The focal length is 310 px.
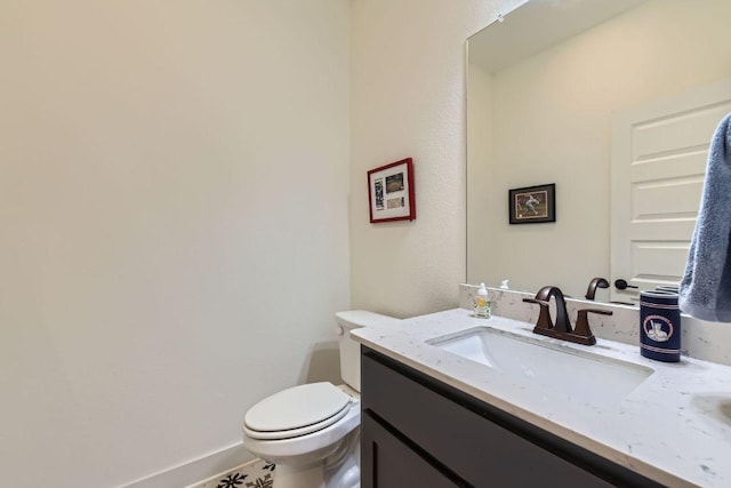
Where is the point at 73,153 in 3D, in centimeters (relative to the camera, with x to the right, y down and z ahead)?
(-108, -34, 116)

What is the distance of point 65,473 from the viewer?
1.15 m

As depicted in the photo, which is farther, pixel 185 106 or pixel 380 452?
pixel 185 106

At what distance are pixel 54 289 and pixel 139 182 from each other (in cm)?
49

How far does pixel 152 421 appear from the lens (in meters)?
1.29

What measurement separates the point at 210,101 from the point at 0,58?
2.10 ft

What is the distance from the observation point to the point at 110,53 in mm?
1211

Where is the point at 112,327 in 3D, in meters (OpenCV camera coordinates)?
(-0.99, 0.33, 1.22)

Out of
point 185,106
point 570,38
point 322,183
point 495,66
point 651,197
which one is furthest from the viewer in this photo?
point 322,183

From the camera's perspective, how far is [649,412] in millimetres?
489

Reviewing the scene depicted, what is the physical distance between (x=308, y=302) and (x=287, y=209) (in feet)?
1.65

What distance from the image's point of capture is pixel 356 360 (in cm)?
141

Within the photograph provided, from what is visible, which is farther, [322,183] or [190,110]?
[322,183]

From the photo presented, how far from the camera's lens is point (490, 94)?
1.17 meters

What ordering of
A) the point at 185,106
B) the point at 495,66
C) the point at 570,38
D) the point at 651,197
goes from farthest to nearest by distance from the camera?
1. the point at 185,106
2. the point at 495,66
3. the point at 570,38
4. the point at 651,197

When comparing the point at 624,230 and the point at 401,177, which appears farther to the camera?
the point at 401,177

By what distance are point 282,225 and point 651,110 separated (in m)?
1.41

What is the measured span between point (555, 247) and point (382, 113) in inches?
40.3

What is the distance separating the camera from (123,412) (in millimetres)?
1242

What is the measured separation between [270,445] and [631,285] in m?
1.17

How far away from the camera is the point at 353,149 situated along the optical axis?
5.90 ft

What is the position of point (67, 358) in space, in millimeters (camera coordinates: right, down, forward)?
(-1100, 422, 1155)

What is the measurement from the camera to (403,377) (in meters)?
0.75
